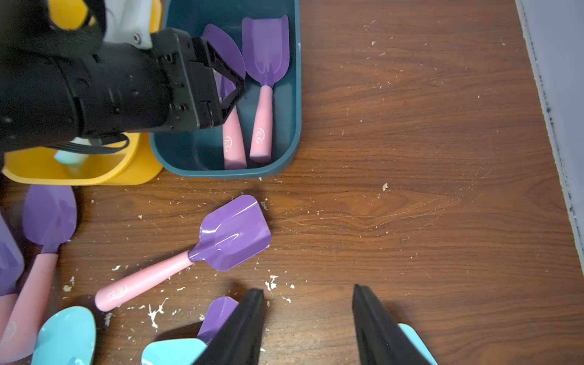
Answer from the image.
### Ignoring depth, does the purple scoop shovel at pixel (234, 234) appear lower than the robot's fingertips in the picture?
No.

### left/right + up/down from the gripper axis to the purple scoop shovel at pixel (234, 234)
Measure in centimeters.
In the gripper's frame, pointing the fingers straight at the purple scoop shovel at pixel (234, 234) calls for a shift of 8.1 cm left and 7.7 cm down.

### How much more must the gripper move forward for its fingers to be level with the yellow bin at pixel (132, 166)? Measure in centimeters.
About 14.4 cm along the axis.

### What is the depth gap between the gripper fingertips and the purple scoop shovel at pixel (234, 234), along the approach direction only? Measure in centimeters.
The purple scoop shovel at pixel (234, 234): 13.5 cm.

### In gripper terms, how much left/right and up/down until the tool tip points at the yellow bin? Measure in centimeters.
Move 18.4 cm left and 0.3 cm up to align with the yellow bin.

